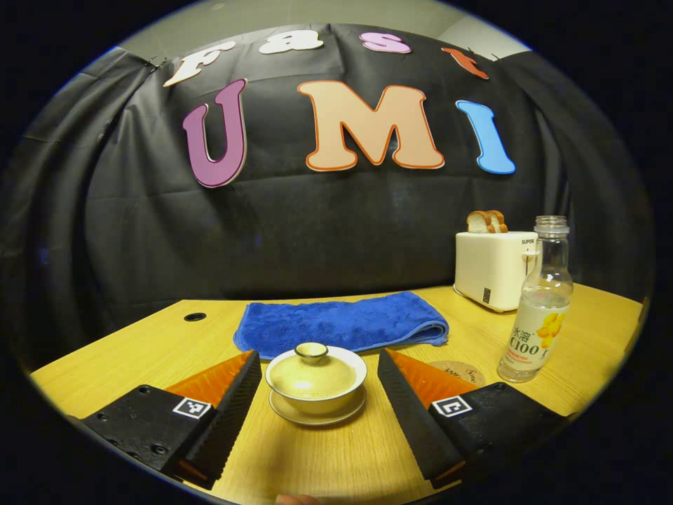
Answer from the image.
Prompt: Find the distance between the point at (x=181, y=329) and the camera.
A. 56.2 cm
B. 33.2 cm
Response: B

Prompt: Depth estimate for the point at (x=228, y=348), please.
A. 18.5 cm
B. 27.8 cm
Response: B

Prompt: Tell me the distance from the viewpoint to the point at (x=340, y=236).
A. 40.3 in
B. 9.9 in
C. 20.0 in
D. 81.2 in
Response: C

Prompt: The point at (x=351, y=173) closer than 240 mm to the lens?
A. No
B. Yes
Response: A

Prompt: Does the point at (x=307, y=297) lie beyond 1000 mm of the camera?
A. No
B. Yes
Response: A

